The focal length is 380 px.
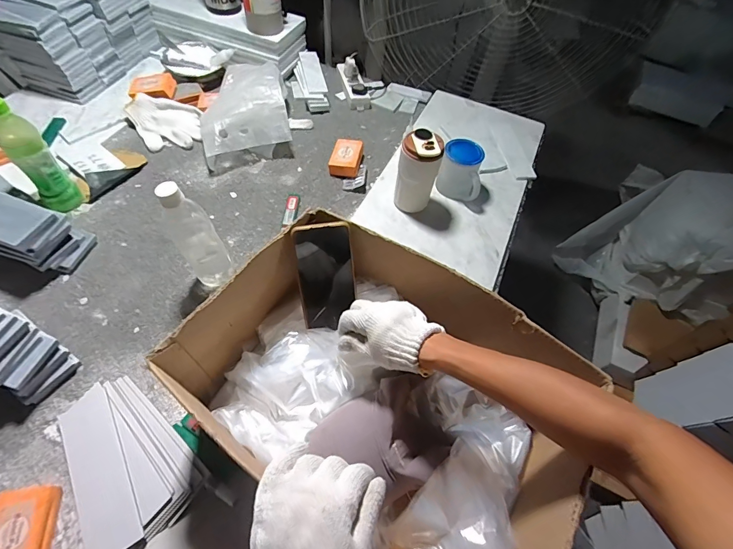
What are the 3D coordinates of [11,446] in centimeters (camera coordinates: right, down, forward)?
(-49.3, 23.8, 52.3)

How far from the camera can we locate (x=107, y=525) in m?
0.469

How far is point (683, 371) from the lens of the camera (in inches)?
42.24

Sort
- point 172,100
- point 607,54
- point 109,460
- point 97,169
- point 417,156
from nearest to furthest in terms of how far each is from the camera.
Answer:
point 109,460
point 417,156
point 97,169
point 172,100
point 607,54

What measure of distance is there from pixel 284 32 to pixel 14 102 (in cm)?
67.5

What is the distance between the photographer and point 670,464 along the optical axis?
26.8 centimetres

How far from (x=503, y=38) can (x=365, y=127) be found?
0.472m

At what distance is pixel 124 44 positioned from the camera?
978 mm

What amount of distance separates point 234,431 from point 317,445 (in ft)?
0.314

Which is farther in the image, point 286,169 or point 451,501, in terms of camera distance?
point 286,169

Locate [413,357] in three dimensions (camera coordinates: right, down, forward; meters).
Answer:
(0.052, 0.092, 0.417)

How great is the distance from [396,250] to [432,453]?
0.306m

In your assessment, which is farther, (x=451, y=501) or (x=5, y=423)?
(x=5, y=423)

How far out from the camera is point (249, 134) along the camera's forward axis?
0.821 meters

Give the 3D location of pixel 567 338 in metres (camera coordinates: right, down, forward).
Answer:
(0.919, 0.294, 1.722)

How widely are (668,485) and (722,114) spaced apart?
8.472 feet

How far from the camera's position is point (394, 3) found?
103.0 cm

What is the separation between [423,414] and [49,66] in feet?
3.532

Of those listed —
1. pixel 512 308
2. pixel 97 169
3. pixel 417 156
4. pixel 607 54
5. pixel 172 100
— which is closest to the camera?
pixel 512 308

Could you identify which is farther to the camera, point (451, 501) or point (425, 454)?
point (425, 454)

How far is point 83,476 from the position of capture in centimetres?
49.7

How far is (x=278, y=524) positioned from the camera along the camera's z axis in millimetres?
292

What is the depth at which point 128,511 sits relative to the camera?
1.538 ft
